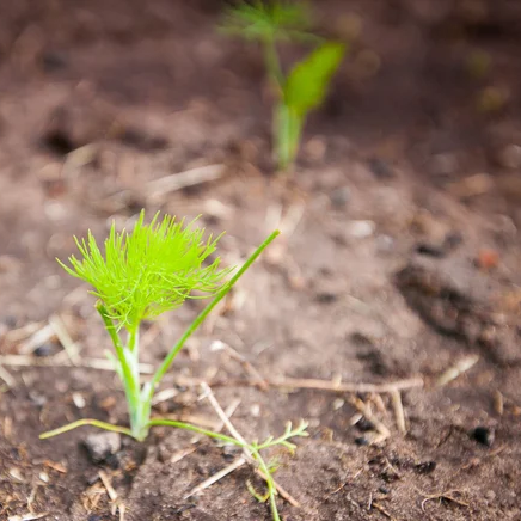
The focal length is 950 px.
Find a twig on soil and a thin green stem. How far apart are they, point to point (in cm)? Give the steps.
Twig on soil: pixel (314, 384), depth ≈ 28.5 cm
Thin green stem: pixel (208, 311), depth ≈ 24.1 cm
Gap across the image ≈ 3.8 cm
Depth gap = 28.5 - 24.1 = 4.4 cm
Straight-line distance = √(gap across the image² + depth gap²) = √(3.8² + 4.4²) = 5.8 cm
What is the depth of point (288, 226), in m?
0.347
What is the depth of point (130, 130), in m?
0.385
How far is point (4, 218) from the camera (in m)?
0.351
